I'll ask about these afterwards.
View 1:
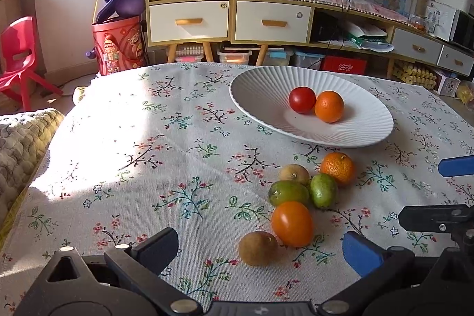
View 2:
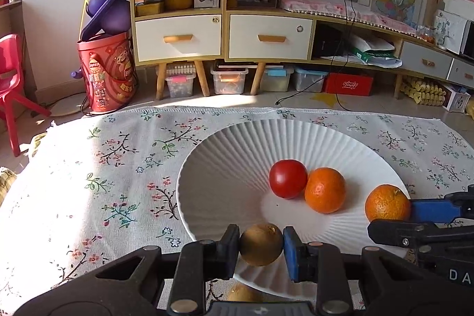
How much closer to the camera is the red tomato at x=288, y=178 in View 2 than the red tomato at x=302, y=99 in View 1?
0.09 m
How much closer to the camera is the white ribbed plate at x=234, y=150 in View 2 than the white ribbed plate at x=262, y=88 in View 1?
0.08 m
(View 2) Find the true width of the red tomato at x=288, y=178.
0.04 m
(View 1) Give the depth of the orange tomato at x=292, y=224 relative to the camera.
0.19 m
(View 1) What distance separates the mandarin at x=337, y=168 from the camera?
0.24 m
